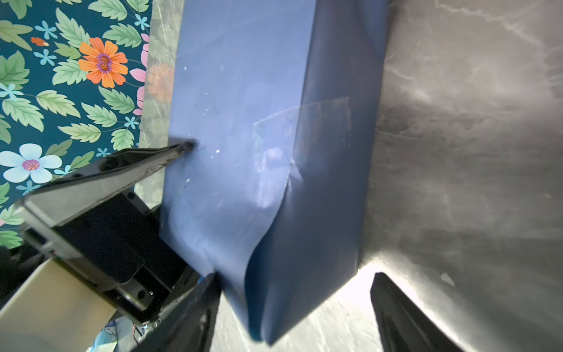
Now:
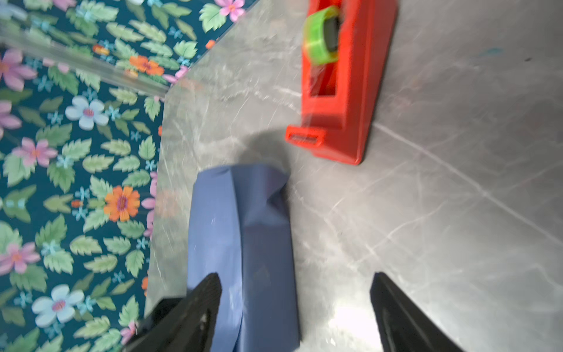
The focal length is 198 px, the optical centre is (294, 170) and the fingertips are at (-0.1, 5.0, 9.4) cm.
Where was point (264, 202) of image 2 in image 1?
out of view
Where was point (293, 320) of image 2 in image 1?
[356, 225]
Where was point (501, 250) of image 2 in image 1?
out of view
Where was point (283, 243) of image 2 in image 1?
[371, 82]
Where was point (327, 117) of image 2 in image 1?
out of view
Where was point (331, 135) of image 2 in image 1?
out of view
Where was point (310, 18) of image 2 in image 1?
out of view
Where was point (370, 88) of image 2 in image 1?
out of view
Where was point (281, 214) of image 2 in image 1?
[381, 24]
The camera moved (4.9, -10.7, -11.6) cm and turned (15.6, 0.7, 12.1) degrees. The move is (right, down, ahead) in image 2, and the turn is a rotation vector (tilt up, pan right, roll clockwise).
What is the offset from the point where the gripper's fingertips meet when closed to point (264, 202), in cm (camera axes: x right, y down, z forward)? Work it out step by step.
Match in image 1: out of view, so can't triangulate
Estimated depth ≈ 21.4 cm
Right of the camera ≈ -3.2 cm
Down from the camera ≈ 3.3 cm
Offset = (right, down, depth) - fingertips = (-3.2, 3.3, 21.4) - (-0.1, 5.0, 9.4) = (-3.1, -1.7, 12.0) cm
Between the fingers? no
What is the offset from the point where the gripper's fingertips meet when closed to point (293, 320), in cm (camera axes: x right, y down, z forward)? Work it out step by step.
Match in image 1: (356, 225)
Lens distortion: small
With the camera's turn undone = (356, 225) rotated by (-15.6, -0.7, -12.1) degrees = (378, 272)
Parallax in x = 378 - 293 = 85 px
Pixels from centre = 378 - 294 = 84 px
Depth = (focal length · move right - pixels from centre · move ahead) / parallax = (198 · 4.9 - 84 · (-11.6)) / 85 = (970.2 - (-974.4)) / 85 = 1944.6 / 85 = 22.9 cm
Right of the camera ≈ -0.2 cm
Down from the camera ≈ 16.5 cm
Offset = (right, down, depth) - fingertips = (-0.2, 16.5, 22.9) - (-0.1, 5.0, 9.4) = (-0.1, 11.5, 13.5) cm
Between the fingers? no
